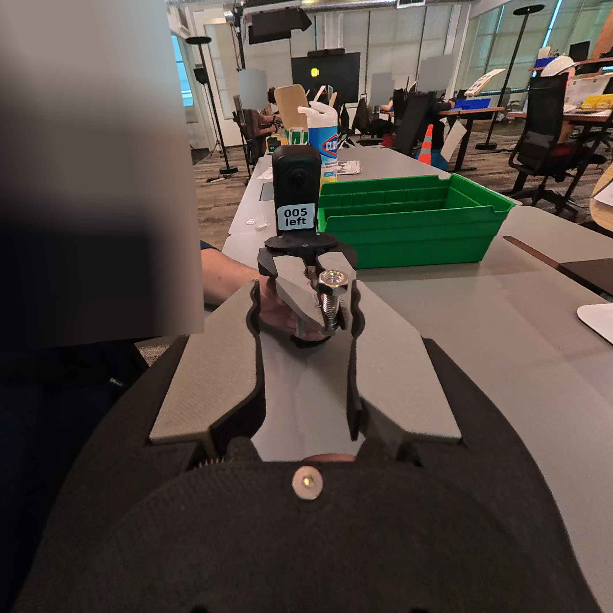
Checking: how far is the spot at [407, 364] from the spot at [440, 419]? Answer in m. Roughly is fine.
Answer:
Roughly 0.02 m
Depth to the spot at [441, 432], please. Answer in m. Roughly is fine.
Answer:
Roughly 0.06 m
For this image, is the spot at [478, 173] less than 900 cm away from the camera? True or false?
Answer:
True
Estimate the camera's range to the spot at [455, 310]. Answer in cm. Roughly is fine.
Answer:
Roughly 36 cm
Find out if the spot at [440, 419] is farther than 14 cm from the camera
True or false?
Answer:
False
